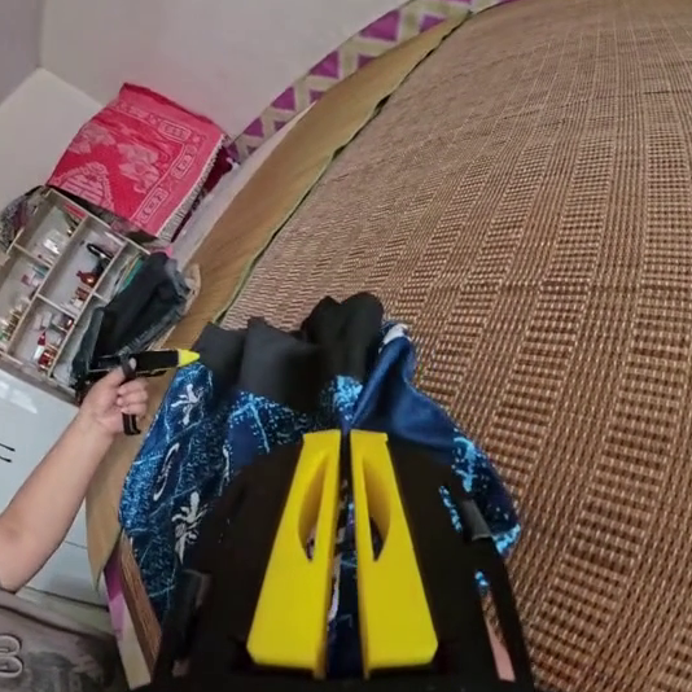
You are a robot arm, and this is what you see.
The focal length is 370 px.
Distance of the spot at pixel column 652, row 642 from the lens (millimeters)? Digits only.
105
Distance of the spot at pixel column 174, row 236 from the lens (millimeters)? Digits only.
3033
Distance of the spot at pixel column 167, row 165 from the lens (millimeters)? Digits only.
2844
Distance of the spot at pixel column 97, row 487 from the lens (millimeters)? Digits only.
880
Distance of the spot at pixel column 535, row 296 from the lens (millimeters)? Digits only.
293
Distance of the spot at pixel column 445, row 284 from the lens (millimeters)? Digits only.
379
